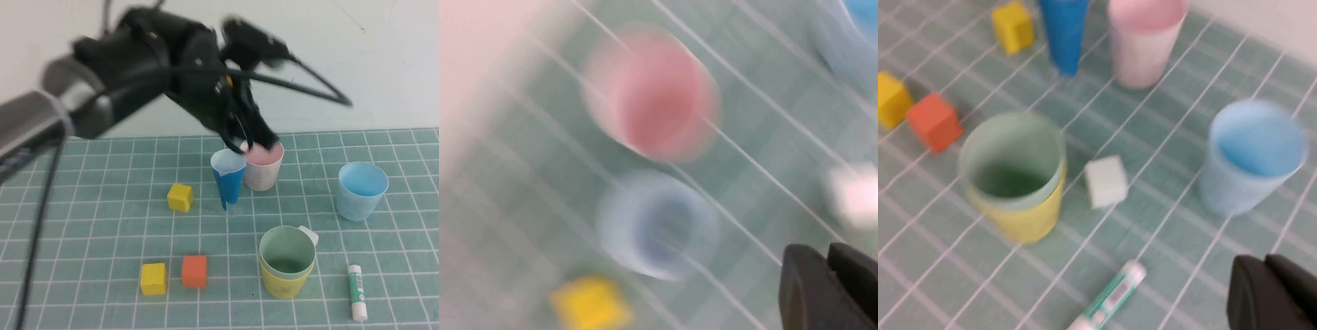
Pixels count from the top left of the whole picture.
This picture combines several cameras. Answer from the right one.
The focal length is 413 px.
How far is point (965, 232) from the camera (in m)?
0.433
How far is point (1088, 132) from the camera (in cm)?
49.6
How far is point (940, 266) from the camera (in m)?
0.415
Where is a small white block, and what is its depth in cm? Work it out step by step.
Position in the image: (1106, 181)
Edges: (1101, 159), (1112, 204)
Size in the image = sqrt((1112 - 1101)**2 + (204 - 159)**2) = 46 px
Physical size ~ 5.0 cm
Depth = focal length * physical size / size in the image = 413 * 5.0 / 46 = 44.9 cm
